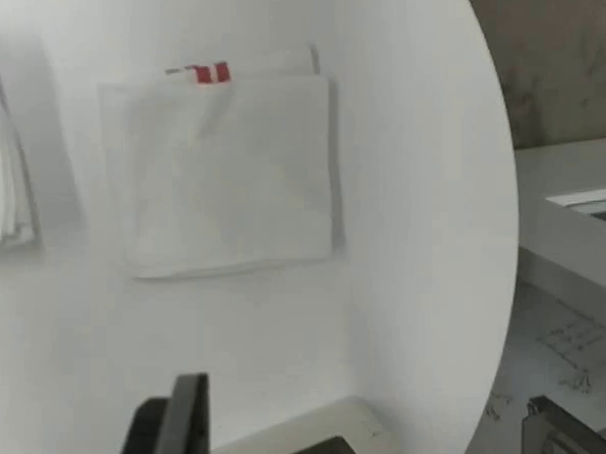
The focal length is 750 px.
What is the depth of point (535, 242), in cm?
101.5
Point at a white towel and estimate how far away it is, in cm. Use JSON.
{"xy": [217, 148], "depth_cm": 54.6}
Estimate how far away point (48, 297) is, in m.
0.555
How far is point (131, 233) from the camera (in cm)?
54.9
